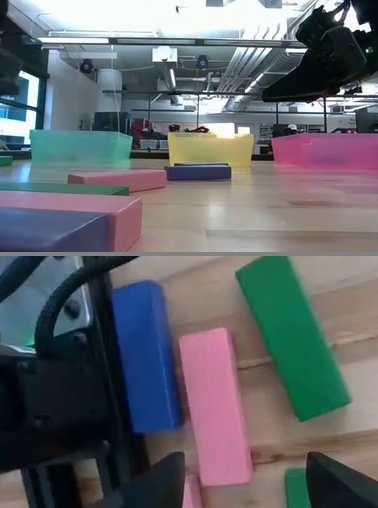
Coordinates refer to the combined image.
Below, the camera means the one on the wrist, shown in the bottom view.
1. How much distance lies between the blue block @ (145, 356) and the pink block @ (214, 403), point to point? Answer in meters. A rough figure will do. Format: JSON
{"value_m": 0.04}
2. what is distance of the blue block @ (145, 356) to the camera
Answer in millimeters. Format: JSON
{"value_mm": 161}
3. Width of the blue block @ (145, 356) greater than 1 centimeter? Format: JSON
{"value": true}
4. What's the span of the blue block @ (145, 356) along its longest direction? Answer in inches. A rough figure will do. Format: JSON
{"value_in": 3}
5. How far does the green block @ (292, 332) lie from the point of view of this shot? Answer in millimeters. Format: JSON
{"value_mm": 146}
